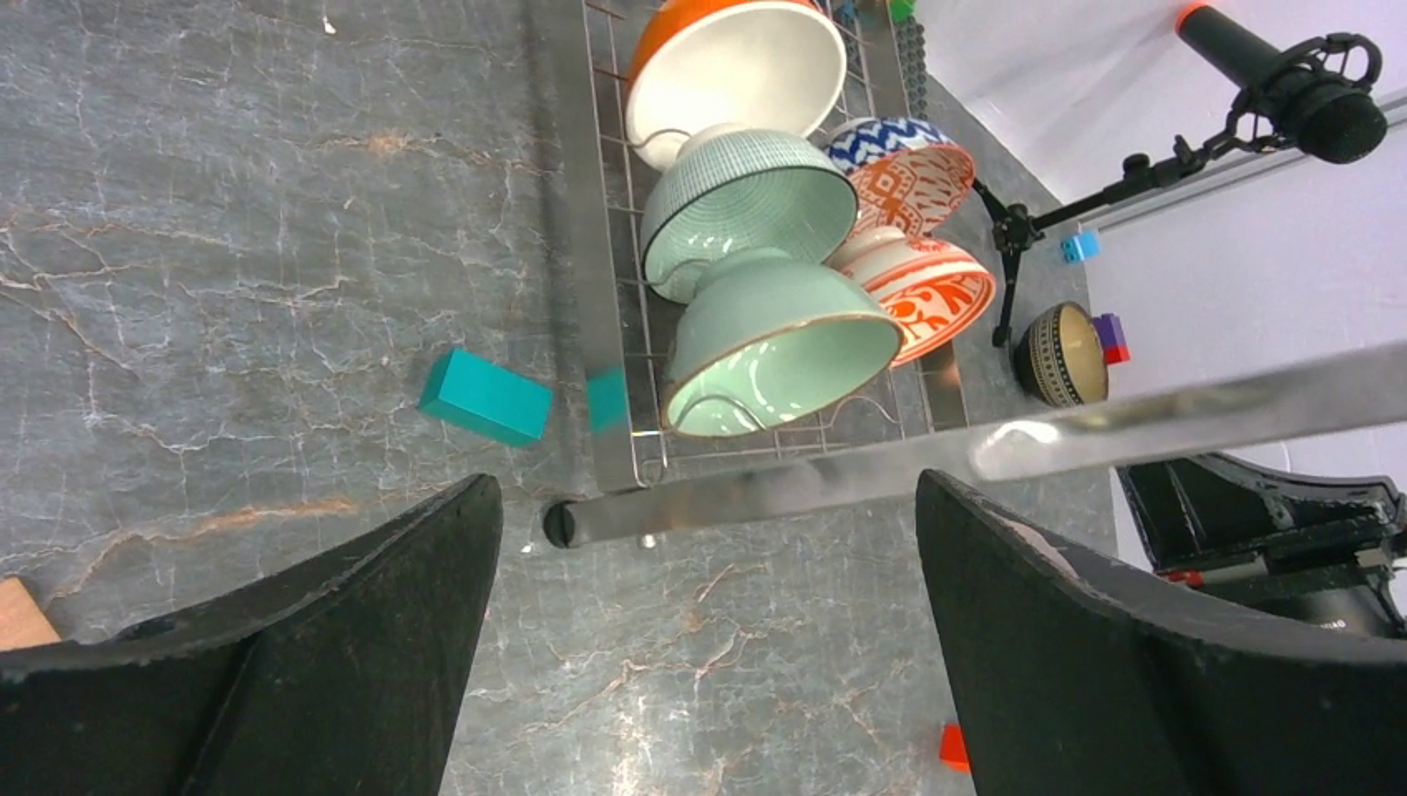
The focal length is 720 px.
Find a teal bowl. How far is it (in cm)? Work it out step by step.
Position in the image: (735, 388)
Edges: (679, 323), (857, 389)
Apparent span = sqrt((857 - 679)^2 + (389 - 323)^2) = 190 px
Real span: about 9.6 cm
Depth = focal length * real span / apparent span = 720 * 9.6 / 190 = 36.4 cm
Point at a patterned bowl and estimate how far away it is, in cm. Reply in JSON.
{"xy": [1062, 372], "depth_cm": 67.0}
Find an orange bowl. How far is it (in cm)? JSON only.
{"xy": [740, 58], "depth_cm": 38.1}
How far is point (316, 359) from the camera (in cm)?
29.4
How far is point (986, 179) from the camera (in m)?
0.781
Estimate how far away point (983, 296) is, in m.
0.428
